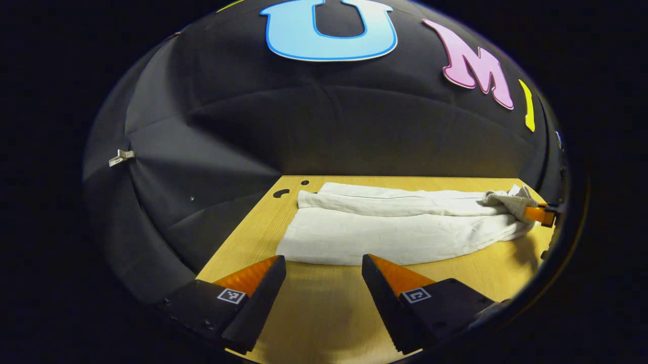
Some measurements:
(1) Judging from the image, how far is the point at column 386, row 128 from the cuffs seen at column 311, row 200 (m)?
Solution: From the point at column 386, row 128 to the cuffs seen at column 311, row 200 it is 0.253 m.
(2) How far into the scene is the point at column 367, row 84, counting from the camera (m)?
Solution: Looking through the camera, the point at column 367, row 84 is about 0.266 m away.
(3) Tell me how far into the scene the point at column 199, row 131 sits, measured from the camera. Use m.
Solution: The scene depth at the point at column 199, row 131 is 0.343 m.
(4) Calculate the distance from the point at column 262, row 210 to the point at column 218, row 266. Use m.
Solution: Taking depth into account, the point at column 262, row 210 and the point at column 218, row 266 are 0.178 m apart.
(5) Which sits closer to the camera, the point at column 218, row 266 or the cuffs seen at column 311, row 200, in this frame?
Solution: Looking at the point at column 218, row 266 and the cuffs seen at column 311, row 200, what sits nearer the lens is the point at column 218, row 266.
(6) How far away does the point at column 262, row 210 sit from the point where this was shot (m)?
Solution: From the viewpoint of this photo, the point at column 262, row 210 is 0.345 m away.
